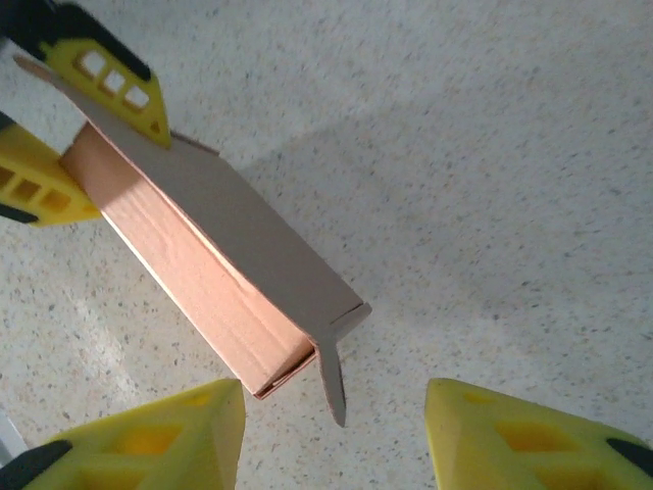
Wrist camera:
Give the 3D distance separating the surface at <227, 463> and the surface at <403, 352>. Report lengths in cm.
20.1 centimetres
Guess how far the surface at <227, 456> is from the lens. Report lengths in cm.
8.1 centimetres
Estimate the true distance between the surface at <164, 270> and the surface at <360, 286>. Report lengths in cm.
14.3 centimetres
